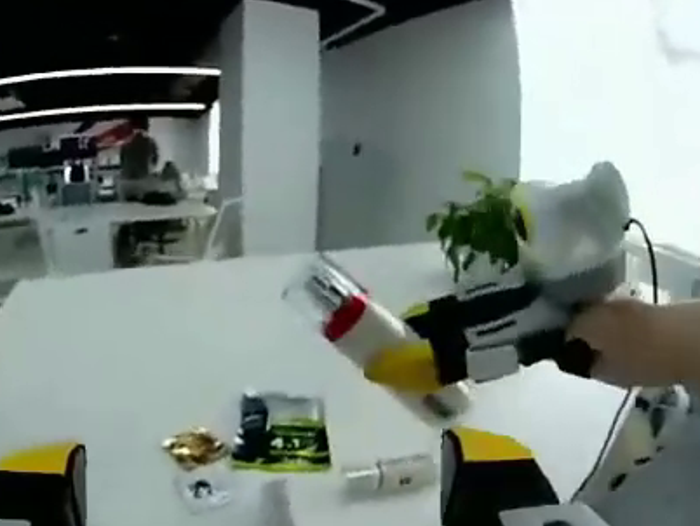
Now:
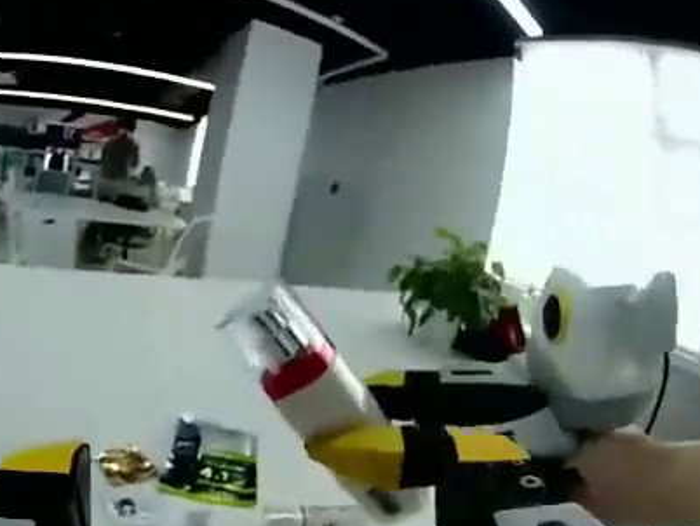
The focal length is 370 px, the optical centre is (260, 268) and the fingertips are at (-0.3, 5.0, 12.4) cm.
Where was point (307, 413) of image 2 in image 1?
[360, 347]
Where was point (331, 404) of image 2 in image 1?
[377, 336]
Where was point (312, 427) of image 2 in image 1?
[366, 355]
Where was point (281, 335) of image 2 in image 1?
[327, 292]
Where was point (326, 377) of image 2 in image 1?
[368, 317]
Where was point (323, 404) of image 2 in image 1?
[370, 338]
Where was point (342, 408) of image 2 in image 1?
[386, 338]
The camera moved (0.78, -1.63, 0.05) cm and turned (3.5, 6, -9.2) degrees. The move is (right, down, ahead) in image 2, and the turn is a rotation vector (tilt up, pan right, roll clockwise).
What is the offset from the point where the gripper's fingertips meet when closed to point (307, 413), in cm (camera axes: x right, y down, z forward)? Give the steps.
Same point in image 1: (360, 347)
Lens distortion: too large to triangulate
Depth by eye ≈ 17.0 cm
Right of the camera ≈ 2.3 cm
Down from the camera ≈ 7.1 cm
Offset = (right, down, depth) − fingertips = (2.3, 7.1, 17.0) − (-0.3, 5.0, 12.4) = (2.6, 2.1, 4.6) cm
Between the fingers? no
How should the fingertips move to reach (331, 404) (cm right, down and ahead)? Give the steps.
Same point in image 1: (377, 336)
Lens distortion: too large to triangulate
Depth by eye ≈ 16.7 cm
Right of the camera ≈ 3.4 cm
Down from the camera ≈ 6.5 cm
Offset = (right, down, depth) − fingertips = (3.4, 6.5, 16.7) − (-0.3, 5.0, 12.4) = (3.7, 1.5, 4.3) cm
Between the fingers? no
